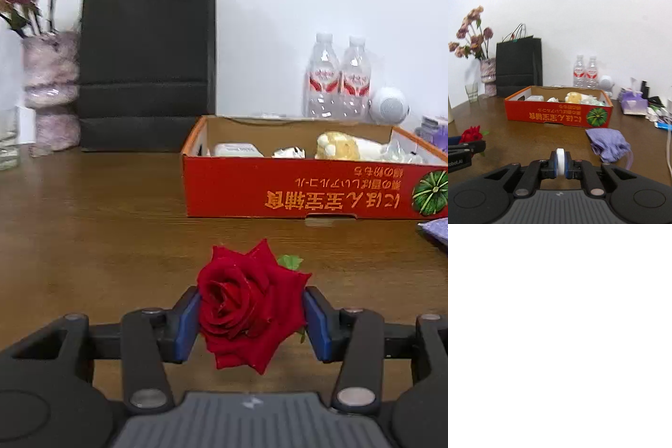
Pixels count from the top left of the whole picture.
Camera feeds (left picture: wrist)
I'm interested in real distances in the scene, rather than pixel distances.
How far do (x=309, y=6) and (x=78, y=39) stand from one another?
0.452m

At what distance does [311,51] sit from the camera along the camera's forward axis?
630 millimetres

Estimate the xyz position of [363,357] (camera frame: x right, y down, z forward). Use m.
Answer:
(0.032, 0.032, 0.074)

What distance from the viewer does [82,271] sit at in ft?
0.978

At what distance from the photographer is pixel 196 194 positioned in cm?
37.3

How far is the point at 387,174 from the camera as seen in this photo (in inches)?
13.80

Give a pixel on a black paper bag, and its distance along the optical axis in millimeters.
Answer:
(147,60), 561 millimeters

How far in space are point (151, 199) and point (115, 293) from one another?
184 millimetres

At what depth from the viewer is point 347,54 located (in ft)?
1.964

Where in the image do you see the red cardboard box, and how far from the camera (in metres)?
(323,193), 0.365 metres

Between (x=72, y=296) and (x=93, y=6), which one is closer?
(x=72, y=296)

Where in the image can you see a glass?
(0, 139)

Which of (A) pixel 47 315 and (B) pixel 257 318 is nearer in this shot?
(B) pixel 257 318

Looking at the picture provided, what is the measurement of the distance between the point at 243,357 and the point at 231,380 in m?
0.069

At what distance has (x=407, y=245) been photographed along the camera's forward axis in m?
0.327

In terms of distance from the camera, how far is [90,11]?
52.9cm

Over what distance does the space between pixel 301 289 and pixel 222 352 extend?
42mm

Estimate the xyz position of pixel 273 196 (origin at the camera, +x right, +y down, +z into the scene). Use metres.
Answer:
(0.052, -0.029, 0.369)

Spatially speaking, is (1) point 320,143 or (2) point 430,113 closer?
(1) point 320,143

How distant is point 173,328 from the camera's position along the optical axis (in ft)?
0.346
